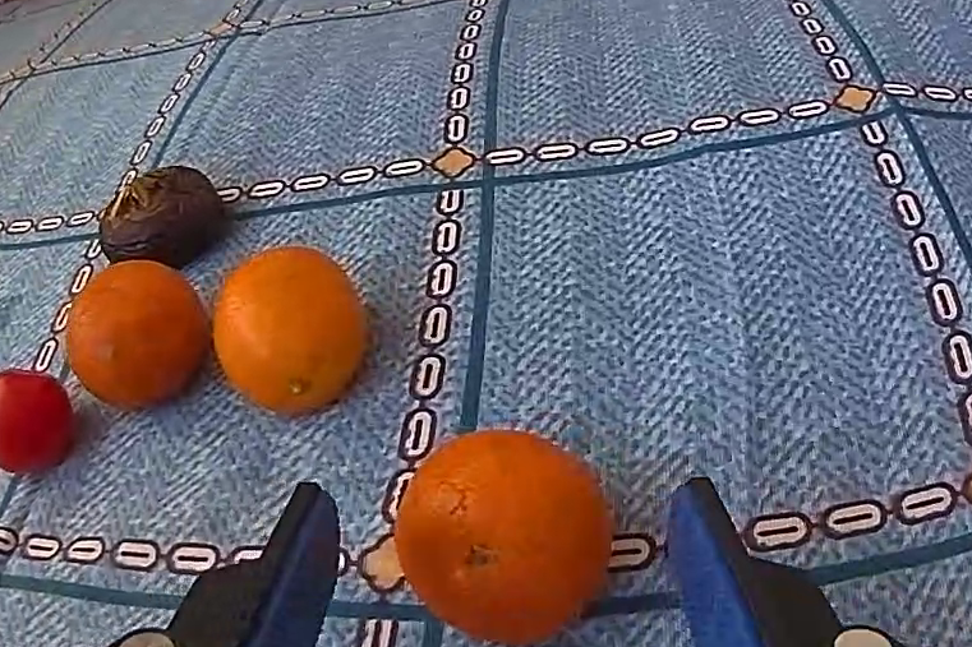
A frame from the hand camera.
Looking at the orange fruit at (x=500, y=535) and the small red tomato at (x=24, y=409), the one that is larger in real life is the orange fruit.
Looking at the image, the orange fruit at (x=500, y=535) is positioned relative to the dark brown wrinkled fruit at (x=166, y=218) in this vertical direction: down.
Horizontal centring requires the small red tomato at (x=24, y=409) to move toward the right.
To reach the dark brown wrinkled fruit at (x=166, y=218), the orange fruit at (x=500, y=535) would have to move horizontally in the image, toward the left.
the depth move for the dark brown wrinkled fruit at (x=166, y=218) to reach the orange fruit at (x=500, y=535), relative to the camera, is closer
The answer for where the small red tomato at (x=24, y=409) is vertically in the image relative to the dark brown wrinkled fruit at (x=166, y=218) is down.
